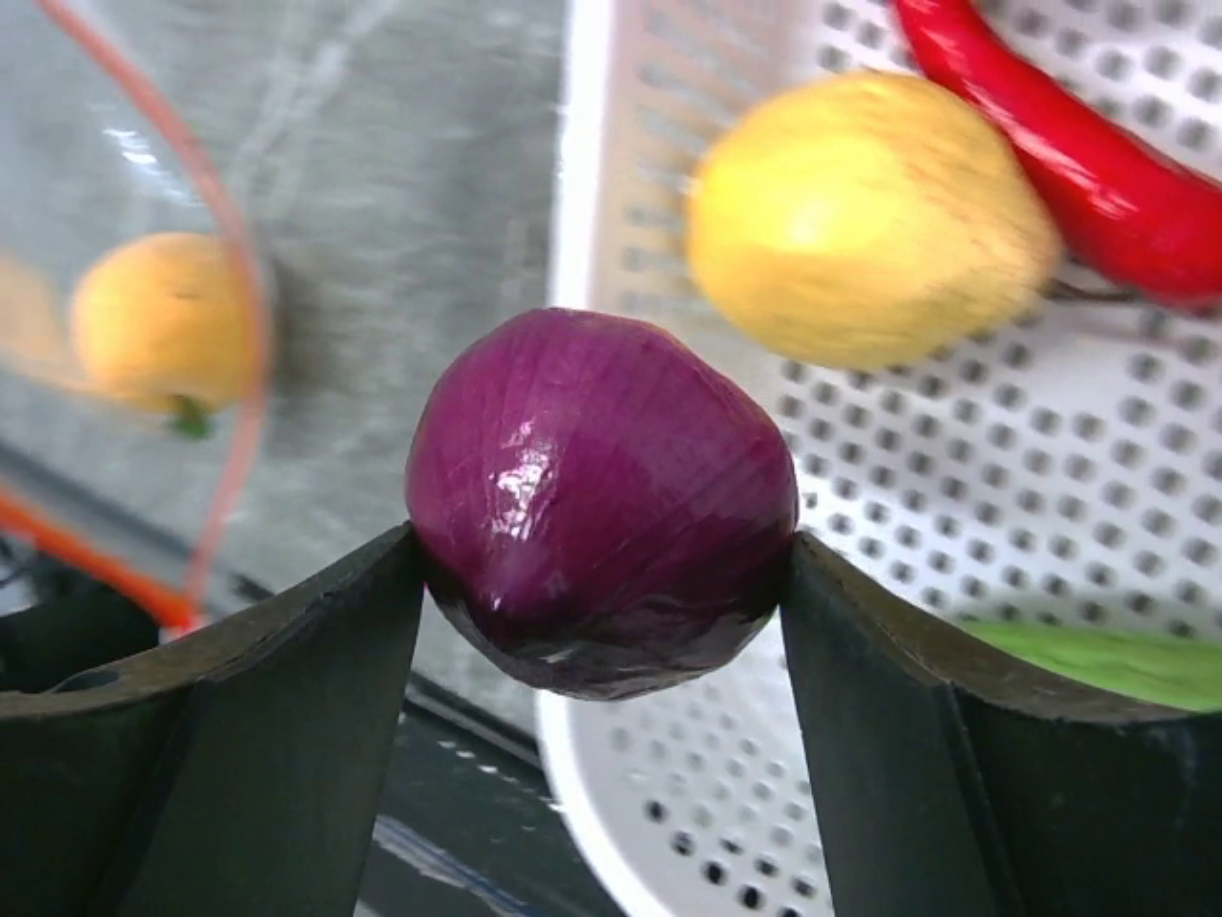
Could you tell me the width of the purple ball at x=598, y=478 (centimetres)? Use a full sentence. A grasp on the purple ball at x=598, y=478 requires a jaw opening of about 7.0cm.
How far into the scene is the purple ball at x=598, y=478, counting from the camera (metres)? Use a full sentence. From the viewpoint of this photo, the purple ball at x=598, y=478 is 0.118m away.
